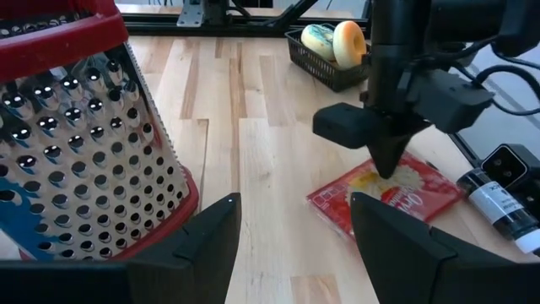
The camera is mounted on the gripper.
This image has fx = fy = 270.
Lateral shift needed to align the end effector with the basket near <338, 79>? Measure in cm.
right by 9.8
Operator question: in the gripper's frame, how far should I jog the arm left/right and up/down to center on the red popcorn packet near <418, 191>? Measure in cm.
right by 15.9, down by 9.3
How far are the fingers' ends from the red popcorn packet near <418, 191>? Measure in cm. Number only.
26.2
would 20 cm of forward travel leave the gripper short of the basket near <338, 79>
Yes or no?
yes
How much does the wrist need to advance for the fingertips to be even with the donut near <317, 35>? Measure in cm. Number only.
40.6
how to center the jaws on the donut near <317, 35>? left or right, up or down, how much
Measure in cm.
right by 6.5, up by 8.8
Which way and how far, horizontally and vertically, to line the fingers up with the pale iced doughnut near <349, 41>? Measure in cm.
right by 11.2, up by 7.6
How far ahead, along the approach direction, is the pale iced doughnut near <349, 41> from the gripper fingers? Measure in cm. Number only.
37.6
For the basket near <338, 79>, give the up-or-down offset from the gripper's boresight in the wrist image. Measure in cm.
up by 1.7
